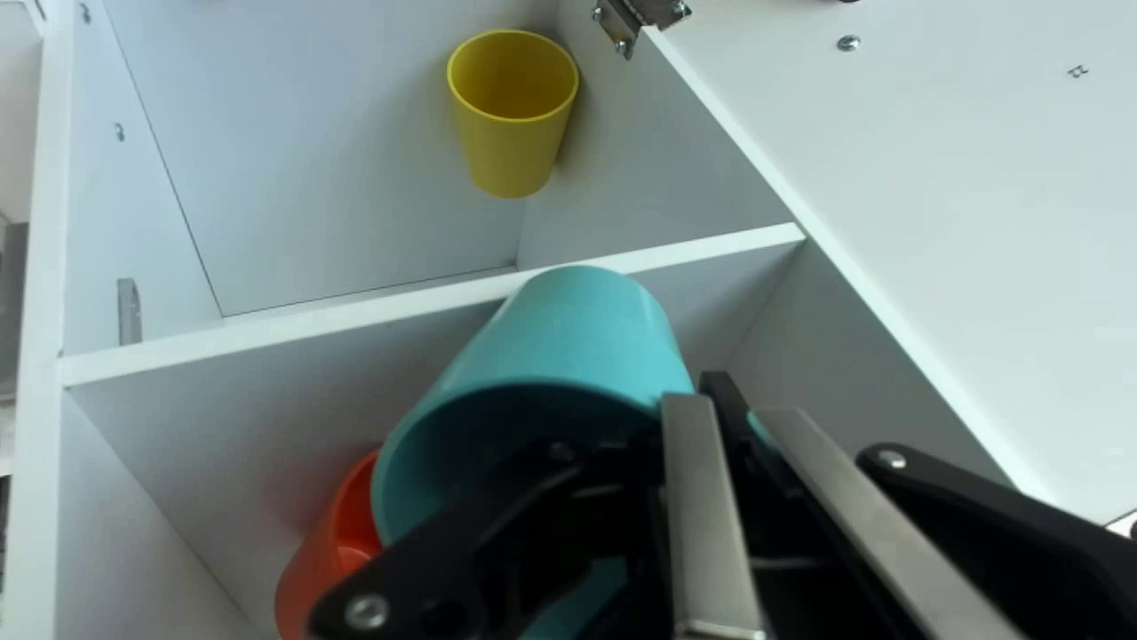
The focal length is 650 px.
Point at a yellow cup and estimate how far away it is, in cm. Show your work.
Pixel: (511, 133)
Opposite edges: (478, 185), (527, 32)
Size in the image = √((527 − 478)² + (185 − 32)²) = 161 px
Actual size ≈ 10.1 cm
Distance = focal length × actual size / size in the image = 650 × 10.1 / 161 = 40.8 cm
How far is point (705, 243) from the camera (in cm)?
24.3
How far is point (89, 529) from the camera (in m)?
0.161
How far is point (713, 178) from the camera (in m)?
0.299
